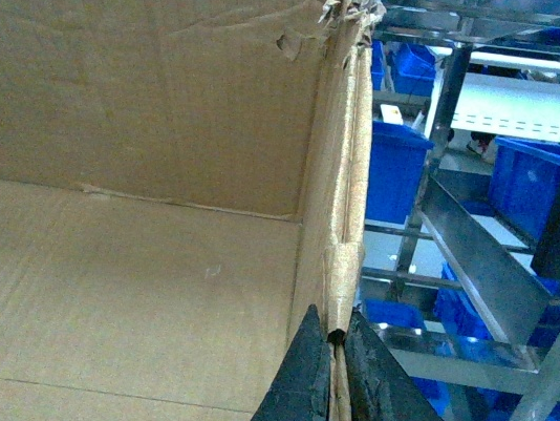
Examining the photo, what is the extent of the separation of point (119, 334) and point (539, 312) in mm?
453

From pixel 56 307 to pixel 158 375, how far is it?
86mm

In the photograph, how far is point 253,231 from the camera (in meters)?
0.327

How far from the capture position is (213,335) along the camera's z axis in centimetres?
27.5

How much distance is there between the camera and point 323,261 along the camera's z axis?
0.112 m

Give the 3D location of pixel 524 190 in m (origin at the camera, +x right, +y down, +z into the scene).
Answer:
(0.542, -0.044, 0.913)

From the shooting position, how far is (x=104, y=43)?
235 mm

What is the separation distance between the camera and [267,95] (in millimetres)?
247

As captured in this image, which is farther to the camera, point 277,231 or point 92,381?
point 277,231

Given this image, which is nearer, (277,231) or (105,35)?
(105,35)

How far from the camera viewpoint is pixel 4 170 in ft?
1.090

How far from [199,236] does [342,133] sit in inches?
8.10

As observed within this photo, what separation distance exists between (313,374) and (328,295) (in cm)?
2.2

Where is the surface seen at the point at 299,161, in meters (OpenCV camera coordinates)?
(0.013, -0.033, 0.286)

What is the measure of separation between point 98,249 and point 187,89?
0.140 m

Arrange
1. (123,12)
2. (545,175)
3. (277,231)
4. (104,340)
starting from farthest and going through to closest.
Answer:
(545,175), (277,231), (104,340), (123,12)

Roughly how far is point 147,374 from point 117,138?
0.156m

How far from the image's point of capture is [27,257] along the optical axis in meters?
0.302

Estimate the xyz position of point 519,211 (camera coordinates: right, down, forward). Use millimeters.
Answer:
(545, 2, 937)

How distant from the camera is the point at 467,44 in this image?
0.926 meters

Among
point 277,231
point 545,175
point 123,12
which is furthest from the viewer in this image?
point 545,175

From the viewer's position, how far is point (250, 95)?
0.249 metres
